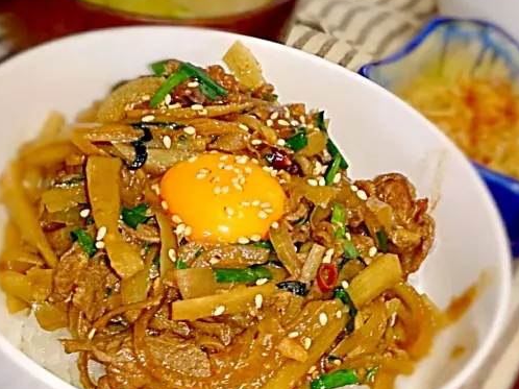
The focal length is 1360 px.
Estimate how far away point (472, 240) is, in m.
0.425
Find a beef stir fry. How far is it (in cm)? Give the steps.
Location: (215, 252)
Edges: (5, 174), (430, 337)
Span in pixels = √((430 − 5)² + (337 − 174)²) = 455 px
Physical span ≈ 13.2 cm
Depth = focal length × physical span / span in pixels = 1360 × 13.2 / 455 = 39.5 cm
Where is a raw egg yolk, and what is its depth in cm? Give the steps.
Location: (222, 198)
Edges: (161, 189), (285, 207)
Span in pixels = √((285 − 161)² + (207 − 189)²) = 125 px
Physical span ≈ 3.6 cm
Depth = focal length × physical span / span in pixels = 1360 × 3.6 / 125 = 39.2 cm
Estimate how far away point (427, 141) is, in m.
0.438
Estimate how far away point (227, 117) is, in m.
0.418
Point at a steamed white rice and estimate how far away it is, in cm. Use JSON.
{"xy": [66, 364], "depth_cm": 38.5}
